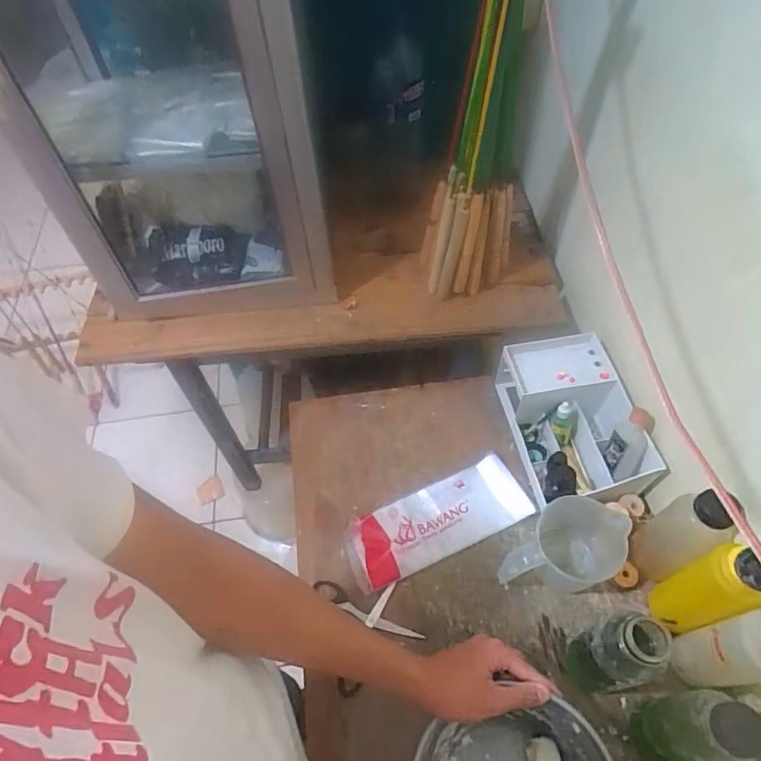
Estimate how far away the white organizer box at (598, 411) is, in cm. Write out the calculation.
Edge pixels: (552, 337), (609, 500)
Actual size ≈ 25.5 cm
Size in the image = √((609 − 552)² + (500 − 337)²) = 173 px
Focal length ≈ 530 px
Depth = focal length × actual size ÷ size in the image = 530 × 25.5 ÷ 173 = 78.1 cm
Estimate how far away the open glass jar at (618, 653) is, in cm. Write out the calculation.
Edge pixels: (565, 653), (670, 653)
Actual size ≈ 11.2 cm
Size in the image = 670 − 565 = 105 px
Depth = focal length × actual size ÷ size in the image = 530 × 11.2 ÷ 105 = 56.5 cm
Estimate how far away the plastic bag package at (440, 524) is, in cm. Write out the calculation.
Edge pixels: (351, 563), (517, 482)
Actual size ≈ 25.6 cm
Size in the image = √((517 − 351)² + (563 − 482)²) = 185 px
Depth = focal length × actual size ÷ size in the image = 530 × 25.6 ÷ 185 = 73.3 cm
